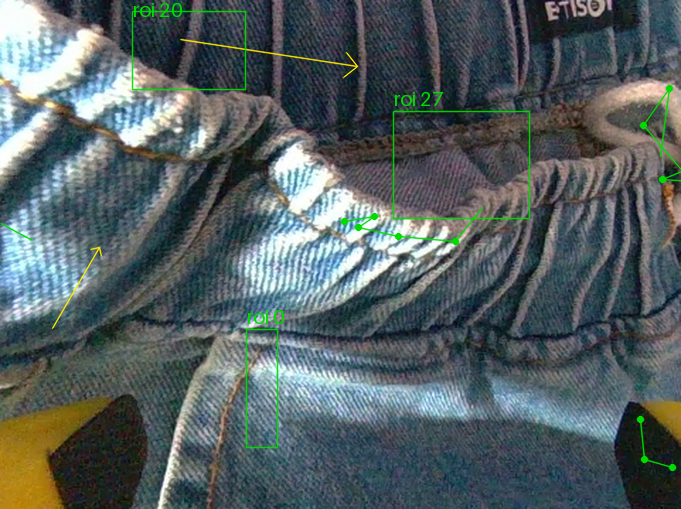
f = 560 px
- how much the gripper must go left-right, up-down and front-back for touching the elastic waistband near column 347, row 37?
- 0 inches left / 2 inches up / 3 inches forward
